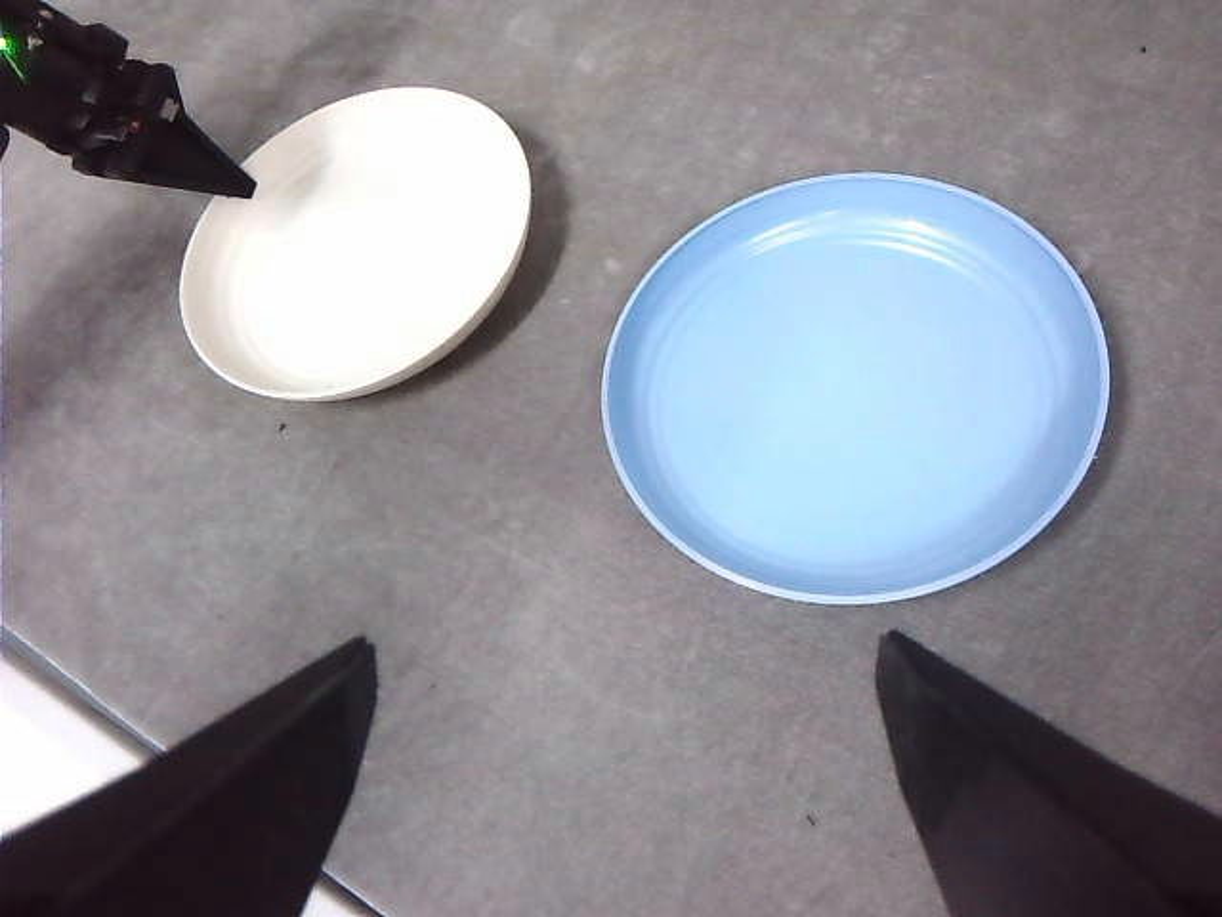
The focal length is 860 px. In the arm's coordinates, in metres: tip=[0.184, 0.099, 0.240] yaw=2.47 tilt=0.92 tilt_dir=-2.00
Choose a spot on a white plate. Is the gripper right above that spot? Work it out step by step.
White plate: at (361, 239)
Going straight down, the gripper lands at: (803, 829)
Offset right in the image ≈ -0.206 m
Offset up in the image ≈ 0.298 m
Image right, in the arm's axes = (cos(yaw), sin(yaw)) = (cos(2.47), sin(2.47)) = (-0.783, 0.622)
Image up, in the arm's axes = (-sin(yaw), cos(yaw)) = (-0.622, -0.783)
Move = offset right × image right + offset up × image up = -0.206 × (-0.783, 0.622) + 0.298 × (-0.622, -0.783) = (-0.024, -0.361) m
Target = tip + move = (0.184, 0.099) + (-0.024, -0.361) = (0.160, -0.262) m
Length of the move = √((-0.024)² + (-0.361)²) = 0.362 m
Lined up (within 0.02 m)? 0.362 ≥ 0.02, so no
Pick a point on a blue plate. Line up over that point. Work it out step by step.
Blue plate: at (860, 381)
Going straight down, the gripper lands at: (803, 829)
Offset right in the image ≈ 0.042 m
Offset up in the image ≈ 0.175 m
Image right, in the arm's axes = (cos(yaw), sin(yaw)) = (cos(2.47), sin(2.47)) = (-0.783, 0.622)
Image up, in the arm's axes = (-sin(yaw), cos(yaw)) = (-0.622, -0.783)
Move = offset right × image right + offset up × image up = 0.042 × (-0.783, 0.622) + 0.175 × (-0.622, -0.783) = (-0.142, -0.111) m
Target = tip + move = (0.184, 0.099) + (-0.142, -0.111) = (0.042, -0.012) m
Length of the move = √((-0.142)² + (-0.111)²) = 0.180 m
Lined up before moving (within 0.02 m)? 0.180 ≥ 0.02, so no
